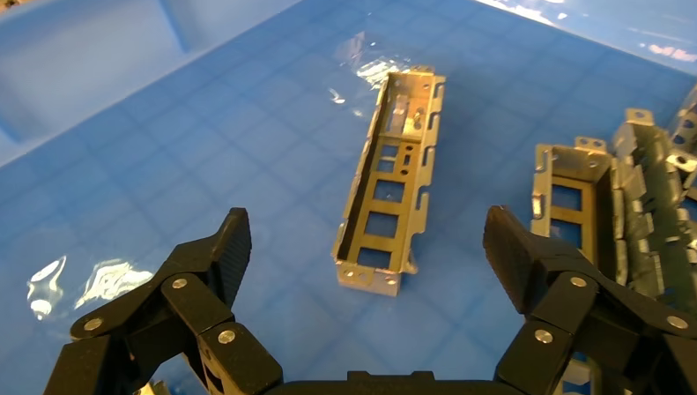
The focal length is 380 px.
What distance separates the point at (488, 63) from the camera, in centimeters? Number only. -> 24.9
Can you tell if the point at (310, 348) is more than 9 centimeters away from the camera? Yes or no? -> Yes
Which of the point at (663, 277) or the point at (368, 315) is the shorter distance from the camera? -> point at (663, 277)
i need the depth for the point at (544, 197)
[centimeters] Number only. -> 16.1
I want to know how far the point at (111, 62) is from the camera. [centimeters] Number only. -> 24.0
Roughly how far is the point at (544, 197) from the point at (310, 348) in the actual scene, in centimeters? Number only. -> 11.6
